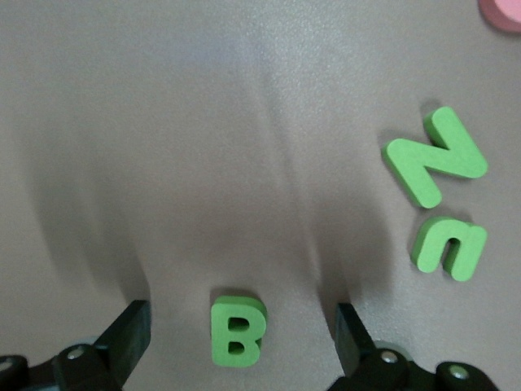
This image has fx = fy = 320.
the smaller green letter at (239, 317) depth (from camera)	0.147 m.
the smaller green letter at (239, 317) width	0.024 m.
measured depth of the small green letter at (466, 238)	0.127 m.
